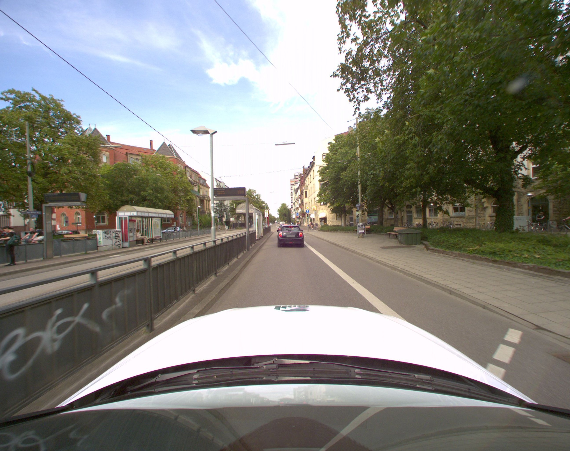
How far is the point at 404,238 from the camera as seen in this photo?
11848 mm

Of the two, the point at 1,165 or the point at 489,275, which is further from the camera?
the point at 1,165

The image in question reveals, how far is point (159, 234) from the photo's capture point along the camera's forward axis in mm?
19921

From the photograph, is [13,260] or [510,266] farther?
[13,260]

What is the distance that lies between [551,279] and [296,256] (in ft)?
24.4

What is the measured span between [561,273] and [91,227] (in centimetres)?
5422

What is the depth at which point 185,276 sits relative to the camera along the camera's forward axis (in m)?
3.92

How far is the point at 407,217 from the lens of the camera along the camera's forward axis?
37.6 meters

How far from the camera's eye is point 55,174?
26276 millimetres

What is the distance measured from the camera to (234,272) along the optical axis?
6.20m

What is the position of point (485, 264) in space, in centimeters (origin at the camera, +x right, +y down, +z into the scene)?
(594, 119, 644)

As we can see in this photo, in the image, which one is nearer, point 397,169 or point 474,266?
point 474,266

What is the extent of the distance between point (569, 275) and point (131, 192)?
39140 mm

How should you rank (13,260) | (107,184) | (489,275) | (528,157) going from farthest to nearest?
1. (107,184)
2. (13,260)
3. (528,157)
4. (489,275)

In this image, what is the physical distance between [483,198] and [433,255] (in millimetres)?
6097

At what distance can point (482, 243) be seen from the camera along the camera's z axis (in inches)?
300

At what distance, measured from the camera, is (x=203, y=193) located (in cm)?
6627

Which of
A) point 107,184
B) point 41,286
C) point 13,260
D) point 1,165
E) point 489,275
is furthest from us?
point 107,184

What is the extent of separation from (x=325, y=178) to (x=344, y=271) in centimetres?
1989

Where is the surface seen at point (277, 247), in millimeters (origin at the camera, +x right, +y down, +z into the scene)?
(-739, 1448, 13226)

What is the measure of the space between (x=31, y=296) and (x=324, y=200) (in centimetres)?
2777

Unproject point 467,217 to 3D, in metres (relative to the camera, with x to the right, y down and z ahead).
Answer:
(24.72, -0.95, 29.56)

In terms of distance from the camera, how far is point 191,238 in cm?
2519
